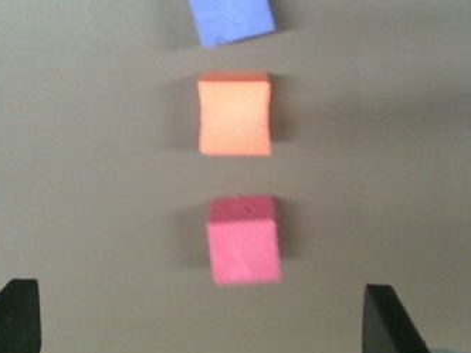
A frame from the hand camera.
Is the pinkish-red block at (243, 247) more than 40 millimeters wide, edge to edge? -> Yes
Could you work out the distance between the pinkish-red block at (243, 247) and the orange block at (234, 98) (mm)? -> It comes to 134 millimeters.
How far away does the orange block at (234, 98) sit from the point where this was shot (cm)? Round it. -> It's roughly 48 centimeters from the lens.
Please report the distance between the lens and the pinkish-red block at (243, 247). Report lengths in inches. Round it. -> Maybe 19 inches.
